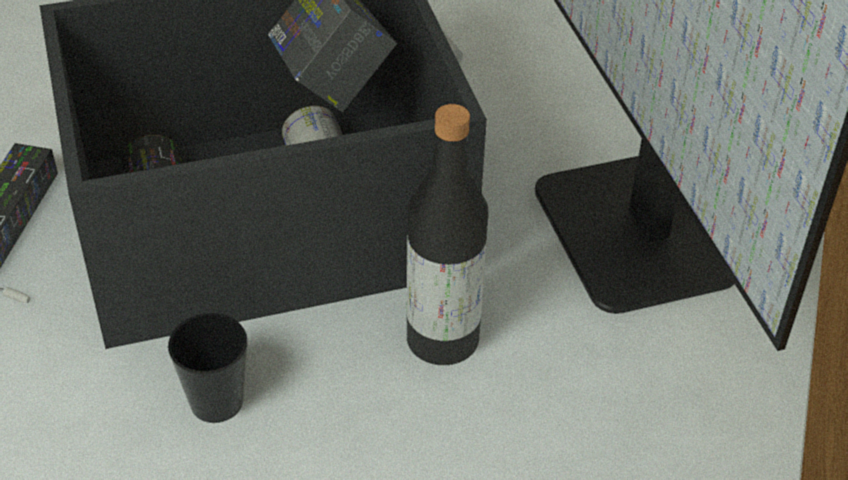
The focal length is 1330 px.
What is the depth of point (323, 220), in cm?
132.6
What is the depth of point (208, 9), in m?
1.457
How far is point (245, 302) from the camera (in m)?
1.377
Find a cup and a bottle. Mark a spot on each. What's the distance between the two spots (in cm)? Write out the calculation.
Cup: pixel (210, 353), depth ≈ 131.1 cm
Bottle: pixel (446, 250), depth ≈ 123.8 cm
Offset across the image ≈ 25.3 cm
Depth offset = 131.1 - 123.8 = 7.3 cm
Distance = sqrt(offset across the image^2 + depth offset^2) = sqrt(25.3^2 + 7.3^2) = 26.3 cm
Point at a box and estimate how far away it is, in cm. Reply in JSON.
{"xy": [331, 47], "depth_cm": 134.8}
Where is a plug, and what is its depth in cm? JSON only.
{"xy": [15, 295], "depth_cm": 140.3}
